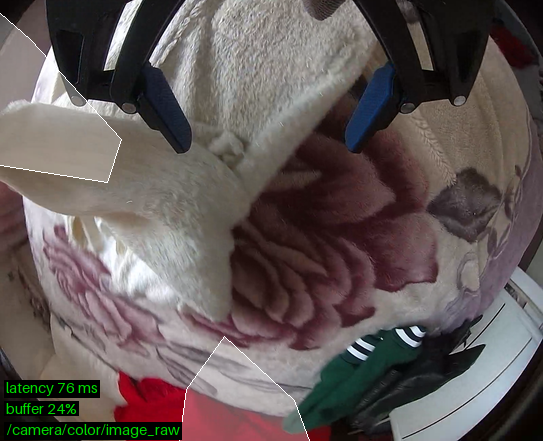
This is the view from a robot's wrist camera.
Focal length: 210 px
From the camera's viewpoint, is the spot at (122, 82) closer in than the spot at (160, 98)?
yes
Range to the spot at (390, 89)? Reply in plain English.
Relative to the camera, the spot at (390, 89) sits at a depth of 5.7cm.
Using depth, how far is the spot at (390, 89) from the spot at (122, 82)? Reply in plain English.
The spot at (122, 82) lies at a distance from the spot at (390, 89) of about 9.7cm.
